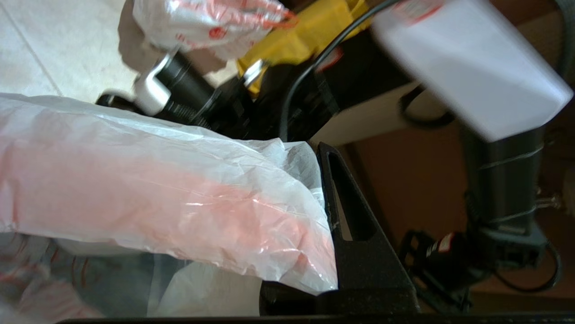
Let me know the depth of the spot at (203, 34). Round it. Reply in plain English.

Measured from the camera, the spot at (203, 34) is 56cm away.

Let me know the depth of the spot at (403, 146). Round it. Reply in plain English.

Measured from the camera, the spot at (403, 146) is 109cm away.

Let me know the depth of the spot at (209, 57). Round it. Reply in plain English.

Measured from the camera, the spot at (209, 57) is 82cm away.

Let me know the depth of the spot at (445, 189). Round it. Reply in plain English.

Measured from the camera, the spot at (445, 189) is 105cm away.

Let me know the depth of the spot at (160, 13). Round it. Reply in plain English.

Measured from the camera, the spot at (160, 13) is 53cm away.

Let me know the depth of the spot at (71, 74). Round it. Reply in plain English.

Measured from the camera, the spot at (71, 74) is 57cm away.

